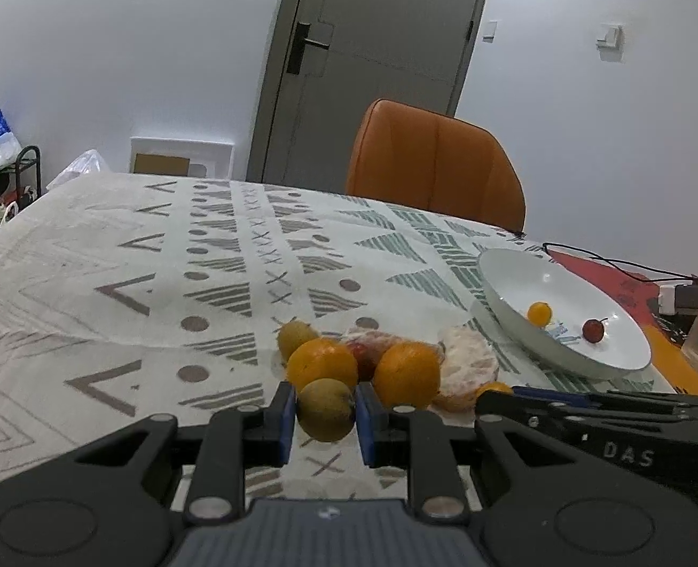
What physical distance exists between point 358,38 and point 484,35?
0.59 metres

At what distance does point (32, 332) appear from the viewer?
0.19 m

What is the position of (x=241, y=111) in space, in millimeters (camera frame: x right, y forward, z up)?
(-452, 1545, 739)

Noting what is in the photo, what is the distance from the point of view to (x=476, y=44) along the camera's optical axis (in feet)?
5.15

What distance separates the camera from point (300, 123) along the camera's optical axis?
5.343 feet

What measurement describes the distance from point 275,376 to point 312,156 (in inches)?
63.68

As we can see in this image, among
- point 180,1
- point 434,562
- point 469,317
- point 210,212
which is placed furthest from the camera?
point 180,1

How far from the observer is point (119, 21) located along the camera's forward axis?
1183 millimetres

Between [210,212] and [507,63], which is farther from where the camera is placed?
[507,63]

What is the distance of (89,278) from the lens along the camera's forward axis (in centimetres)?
24.9

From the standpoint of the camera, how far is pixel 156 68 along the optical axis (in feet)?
4.41

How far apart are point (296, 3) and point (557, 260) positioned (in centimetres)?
145.8

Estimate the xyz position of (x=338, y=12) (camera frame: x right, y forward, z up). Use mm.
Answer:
(-29, 1407, 1156)

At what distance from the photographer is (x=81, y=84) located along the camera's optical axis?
126.6 cm

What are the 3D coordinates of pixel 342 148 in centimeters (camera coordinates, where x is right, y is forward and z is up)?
(-2.7, 172.8, 61.0)

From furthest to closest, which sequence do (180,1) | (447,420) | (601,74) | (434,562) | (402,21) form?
(402,21) → (180,1) → (601,74) → (447,420) → (434,562)

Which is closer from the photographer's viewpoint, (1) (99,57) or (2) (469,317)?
(2) (469,317)

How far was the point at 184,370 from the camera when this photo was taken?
213 mm

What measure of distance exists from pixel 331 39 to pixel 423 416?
5.722 ft

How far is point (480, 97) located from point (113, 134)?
5.312 ft

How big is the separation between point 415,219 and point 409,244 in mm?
117

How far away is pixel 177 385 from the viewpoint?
201mm

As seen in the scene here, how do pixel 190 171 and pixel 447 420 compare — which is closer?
pixel 447 420
